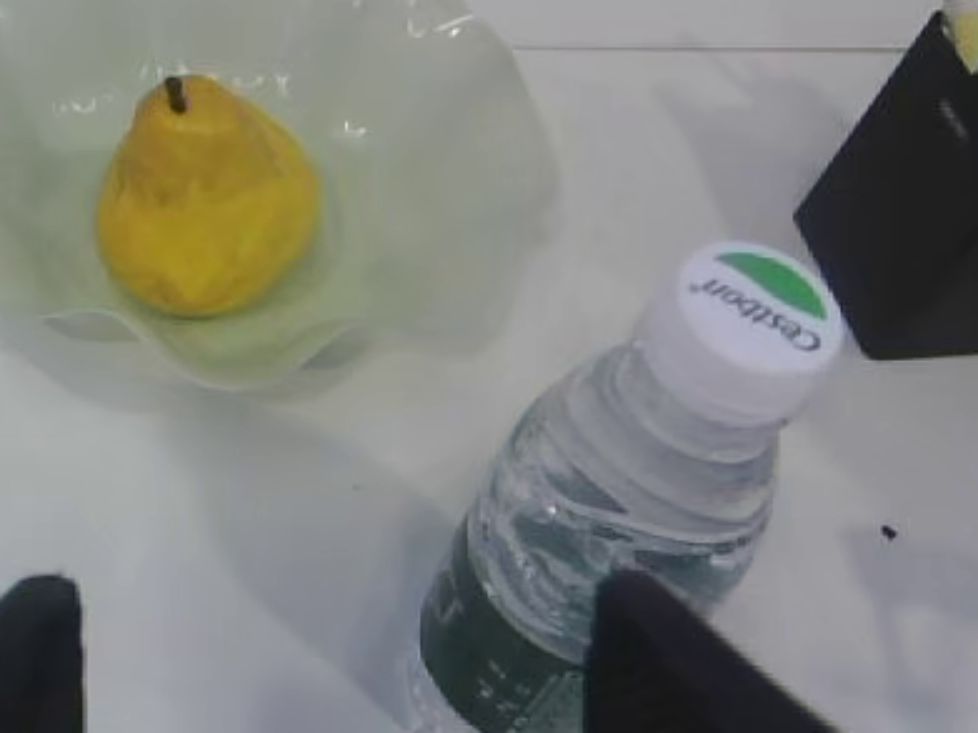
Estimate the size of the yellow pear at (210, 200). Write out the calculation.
Physical size ≈ 7.0 cm
Edges: (157, 308), (257, 109)
Size in the image = sqrt((257 - 157)^2 + (308 - 109)^2) = 223 px
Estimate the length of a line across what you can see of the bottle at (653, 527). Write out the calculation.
Physical size ≈ 5.6 cm
Edges: (508, 440), (739, 579)
Size in the image = sqrt((739 - 508)^2 + (579 - 440)^2) = 270 px
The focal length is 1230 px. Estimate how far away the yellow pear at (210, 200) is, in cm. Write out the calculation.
Depth = focal length * physical size / size in the image = 1230 * 7.0 / 223 = 38.6 cm
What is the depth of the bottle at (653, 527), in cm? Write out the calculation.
Depth = focal length * physical size / size in the image = 1230 * 5.6 / 270 = 25.5 cm
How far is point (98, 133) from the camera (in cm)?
45.7
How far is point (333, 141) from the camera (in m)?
0.470
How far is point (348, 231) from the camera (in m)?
0.449
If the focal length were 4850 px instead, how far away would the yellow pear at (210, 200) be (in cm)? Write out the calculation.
Depth = focal length * physical size / size in the image = 4850 * 7.0 / 223 = 152.2 cm
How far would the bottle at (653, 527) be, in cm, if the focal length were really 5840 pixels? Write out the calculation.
Depth = focal length * physical size / size in the image = 5840 * 5.6 / 270 = 121.1 cm
